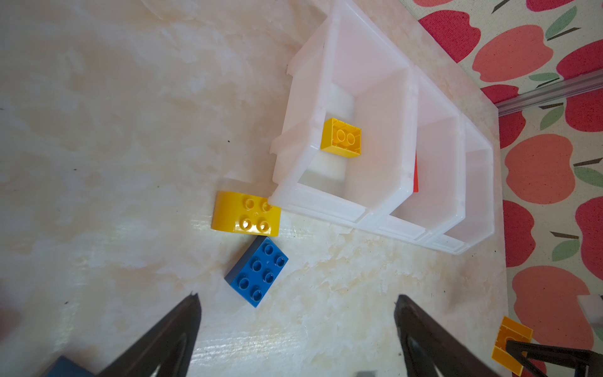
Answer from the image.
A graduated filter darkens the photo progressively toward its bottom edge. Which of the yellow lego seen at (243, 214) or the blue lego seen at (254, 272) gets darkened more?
The blue lego.
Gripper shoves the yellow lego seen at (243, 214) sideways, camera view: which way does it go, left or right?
Left.
